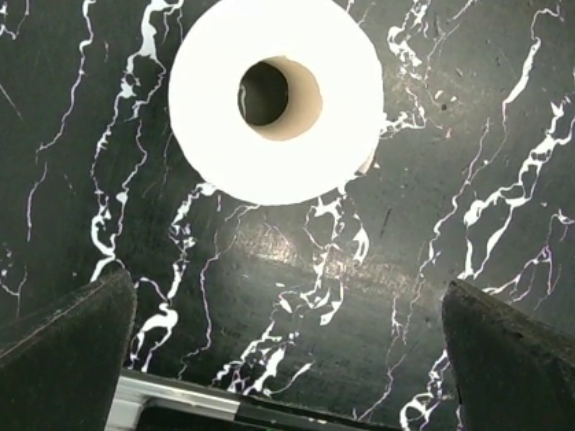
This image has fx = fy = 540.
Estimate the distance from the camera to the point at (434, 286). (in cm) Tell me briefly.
Close to 40.6 cm.
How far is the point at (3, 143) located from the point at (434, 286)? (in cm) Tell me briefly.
Just about 31.3 cm.
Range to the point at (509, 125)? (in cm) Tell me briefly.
38.6 cm or so.
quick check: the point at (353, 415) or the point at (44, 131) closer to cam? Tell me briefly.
It's the point at (44, 131).
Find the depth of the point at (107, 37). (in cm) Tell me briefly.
About 33.1 cm.
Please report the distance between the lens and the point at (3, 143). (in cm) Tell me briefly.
I'd say 33.6 cm.
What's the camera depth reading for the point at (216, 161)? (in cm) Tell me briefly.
The camera is 25.8 cm from the point at (216, 161).
